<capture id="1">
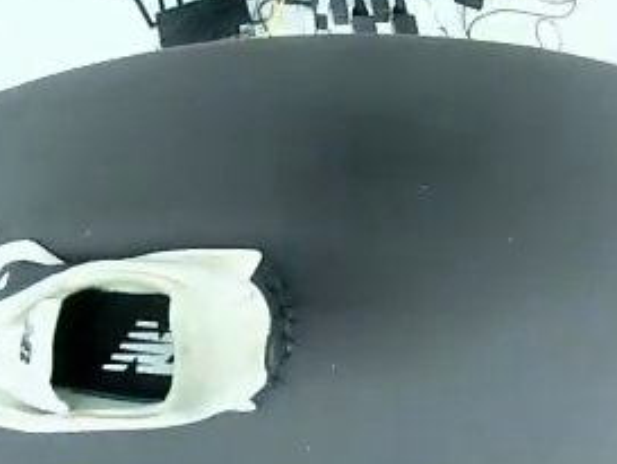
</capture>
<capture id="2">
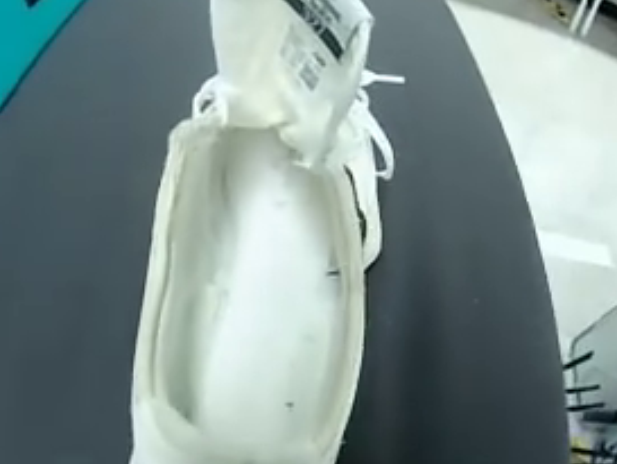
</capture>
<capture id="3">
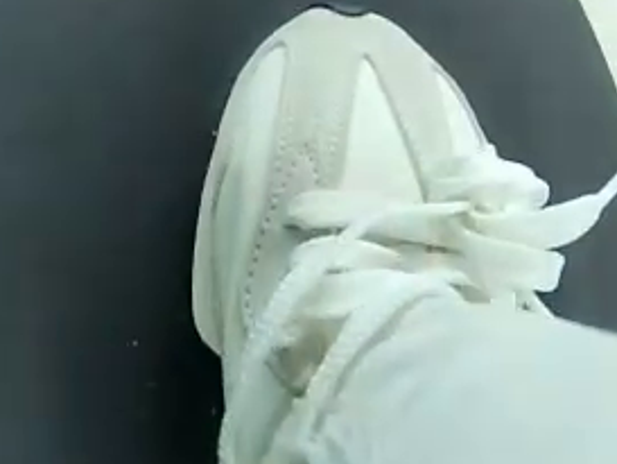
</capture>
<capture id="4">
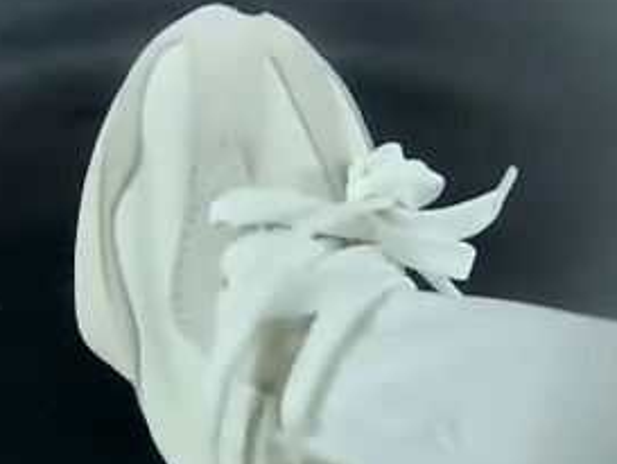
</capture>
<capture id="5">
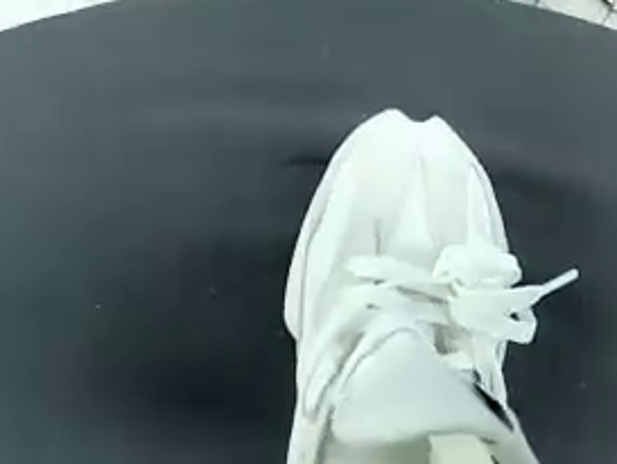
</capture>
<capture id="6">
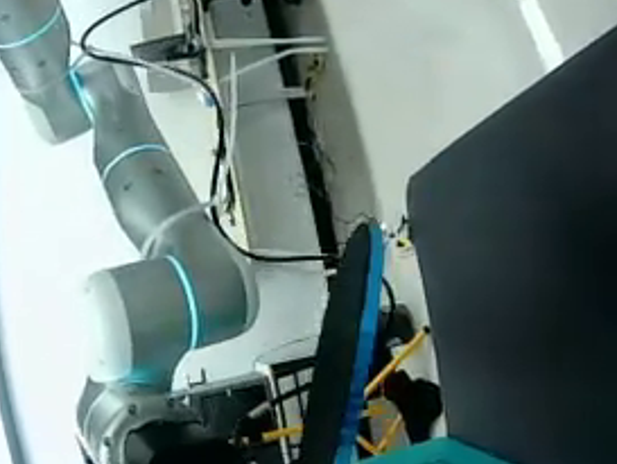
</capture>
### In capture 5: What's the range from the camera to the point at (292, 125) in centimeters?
26.9

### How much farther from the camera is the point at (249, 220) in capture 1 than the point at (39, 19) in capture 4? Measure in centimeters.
9.5

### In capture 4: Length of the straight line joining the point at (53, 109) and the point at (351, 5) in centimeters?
14.6

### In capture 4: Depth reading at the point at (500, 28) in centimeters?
24.5

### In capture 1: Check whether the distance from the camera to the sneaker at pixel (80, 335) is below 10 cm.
nope

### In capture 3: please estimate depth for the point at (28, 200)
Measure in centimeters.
16.7

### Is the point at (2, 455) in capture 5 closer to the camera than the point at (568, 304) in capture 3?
nope

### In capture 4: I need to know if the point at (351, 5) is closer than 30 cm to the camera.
yep

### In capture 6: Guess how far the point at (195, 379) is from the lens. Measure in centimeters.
288.0

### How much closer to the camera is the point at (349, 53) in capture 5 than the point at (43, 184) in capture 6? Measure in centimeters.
264.8

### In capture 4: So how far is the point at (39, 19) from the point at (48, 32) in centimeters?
1.1

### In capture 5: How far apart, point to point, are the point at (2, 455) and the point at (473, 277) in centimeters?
29.3

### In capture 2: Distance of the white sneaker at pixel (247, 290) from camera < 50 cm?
yep

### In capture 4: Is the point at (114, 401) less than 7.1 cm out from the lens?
nope

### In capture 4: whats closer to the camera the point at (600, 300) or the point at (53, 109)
point at (53, 109)

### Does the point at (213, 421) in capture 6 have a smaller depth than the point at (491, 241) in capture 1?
nope

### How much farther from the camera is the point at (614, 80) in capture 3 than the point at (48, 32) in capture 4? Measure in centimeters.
5.2

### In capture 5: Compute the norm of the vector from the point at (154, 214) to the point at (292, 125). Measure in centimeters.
9.3

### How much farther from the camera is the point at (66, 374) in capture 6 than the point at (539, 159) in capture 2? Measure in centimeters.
115.2

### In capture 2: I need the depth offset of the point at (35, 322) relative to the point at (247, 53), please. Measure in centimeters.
4.7

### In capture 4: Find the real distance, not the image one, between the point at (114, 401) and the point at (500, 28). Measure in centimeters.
27.6

